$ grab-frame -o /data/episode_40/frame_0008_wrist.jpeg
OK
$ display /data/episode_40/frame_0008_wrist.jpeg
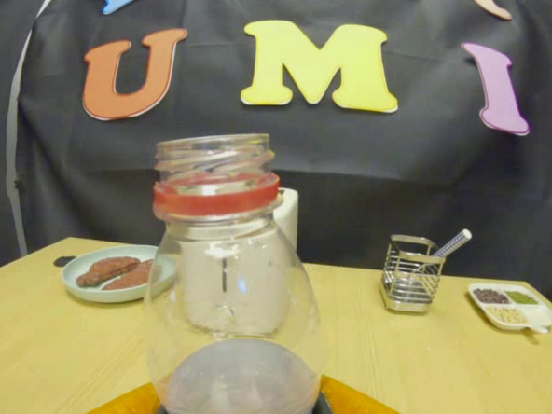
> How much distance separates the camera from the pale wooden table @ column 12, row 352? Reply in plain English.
Seen from the camera, the pale wooden table @ column 12, row 352 lies at a depth of 21.6 cm.
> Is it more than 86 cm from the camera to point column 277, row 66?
No.
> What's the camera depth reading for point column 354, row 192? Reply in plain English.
Looking through the camera, point column 354, row 192 is about 61.9 cm away.
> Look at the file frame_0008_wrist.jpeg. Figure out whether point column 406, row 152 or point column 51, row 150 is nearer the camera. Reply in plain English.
Of point column 51, row 150 and point column 406, row 152, the shallower in depth is point column 406, row 152.
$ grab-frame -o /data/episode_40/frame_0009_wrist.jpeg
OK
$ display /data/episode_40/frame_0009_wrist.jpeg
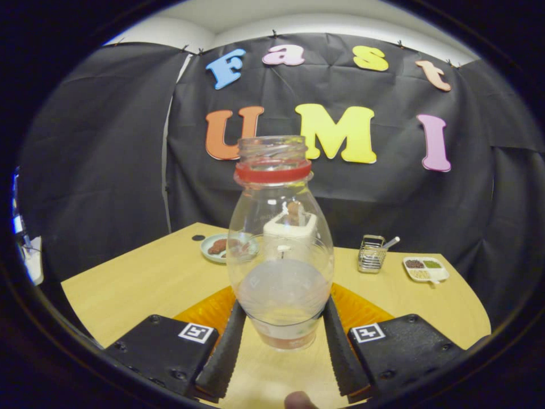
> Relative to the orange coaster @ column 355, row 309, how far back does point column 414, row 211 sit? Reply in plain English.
Taking the orange coaster @ column 355, row 309 as the reference, point column 414, row 211 is farther away by 51.1 cm.
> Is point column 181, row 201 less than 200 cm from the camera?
Yes.
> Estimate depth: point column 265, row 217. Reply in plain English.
The picture puts point column 265, row 217 at a depth of 8.5 cm.
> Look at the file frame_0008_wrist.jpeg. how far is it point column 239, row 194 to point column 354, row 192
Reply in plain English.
Point column 239, row 194 and point column 354, row 192 sit about 56.9 cm from each other.
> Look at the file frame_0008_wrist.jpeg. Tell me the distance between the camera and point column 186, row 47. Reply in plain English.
From where the picture was taken, point column 186, row 47 is about 66.5 cm away.
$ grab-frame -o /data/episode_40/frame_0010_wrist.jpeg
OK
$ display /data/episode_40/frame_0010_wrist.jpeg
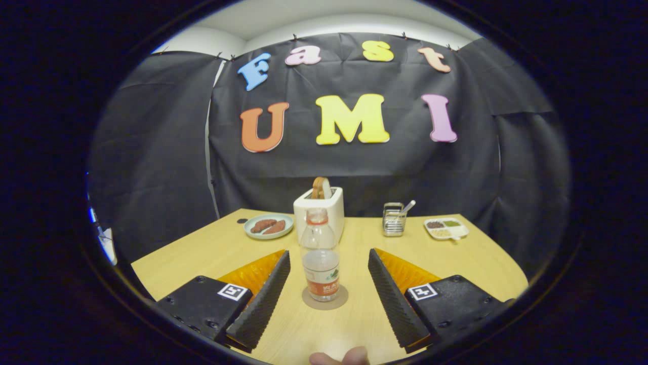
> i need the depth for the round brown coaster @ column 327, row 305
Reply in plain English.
Measured from the camera, the round brown coaster @ column 327, row 305 is 24.8 cm away.
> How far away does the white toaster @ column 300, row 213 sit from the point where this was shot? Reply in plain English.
The camera sees the white toaster @ column 300, row 213 at a depth of 44.2 cm.
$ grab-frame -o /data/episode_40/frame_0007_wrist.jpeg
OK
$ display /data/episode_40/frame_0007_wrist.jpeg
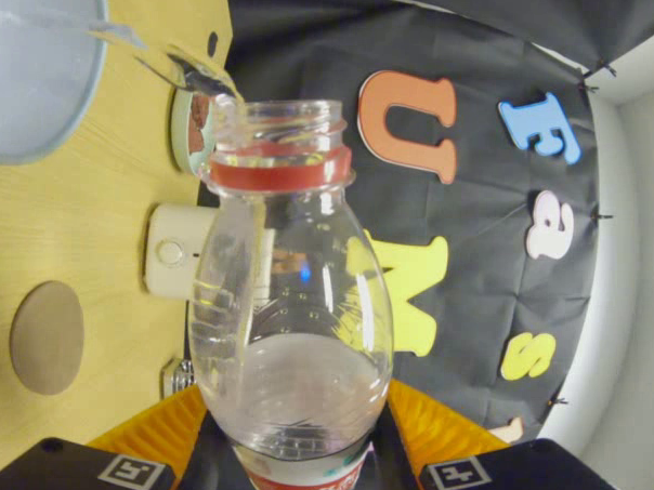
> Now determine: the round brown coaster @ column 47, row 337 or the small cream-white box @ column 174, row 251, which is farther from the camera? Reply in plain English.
Given the round brown coaster @ column 47, row 337 and the small cream-white box @ column 174, row 251, the farther one from the lens is the small cream-white box.
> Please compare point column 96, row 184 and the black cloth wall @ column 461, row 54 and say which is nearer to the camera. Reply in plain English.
Of point column 96, row 184 and the black cloth wall @ column 461, row 54, nearest the camera position is point column 96, row 184.
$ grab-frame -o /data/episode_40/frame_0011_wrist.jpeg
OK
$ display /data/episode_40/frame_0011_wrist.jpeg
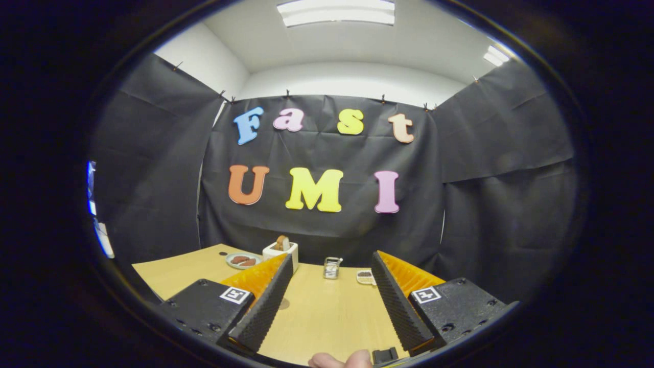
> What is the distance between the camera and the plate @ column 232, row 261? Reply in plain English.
The camera sees the plate @ column 232, row 261 at a depth of 67.7 cm.
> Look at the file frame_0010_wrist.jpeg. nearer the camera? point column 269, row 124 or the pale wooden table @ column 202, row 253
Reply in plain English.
Comparing point column 269, row 124 with the pale wooden table @ column 202, row 253, the nearer to the camera is the pale wooden table @ column 202, row 253.
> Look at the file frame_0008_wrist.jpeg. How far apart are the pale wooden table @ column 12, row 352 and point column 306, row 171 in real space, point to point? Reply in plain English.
The real-world distance between the pale wooden table @ column 12, row 352 and point column 306, row 171 is approximately 61.8 cm.
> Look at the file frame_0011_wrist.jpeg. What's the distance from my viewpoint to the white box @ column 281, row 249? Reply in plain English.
The estimated depth of the white box @ column 281, row 249 from the camera is 72.6 cm.
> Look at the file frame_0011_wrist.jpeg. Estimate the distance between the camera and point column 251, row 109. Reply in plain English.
The scene depth at point column 251, row 109 is 127.0 cm.
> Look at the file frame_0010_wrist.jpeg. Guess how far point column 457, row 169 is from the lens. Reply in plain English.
Along the camera's viewing axis, point column 457, row 169 is 63.2 cm out.
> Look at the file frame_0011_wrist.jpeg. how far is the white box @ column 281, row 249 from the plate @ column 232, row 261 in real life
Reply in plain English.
Measured in 3D, the distance from the plate @ column 232, row 261 to the white box @ column 281, row 249 is 29.3 cm.
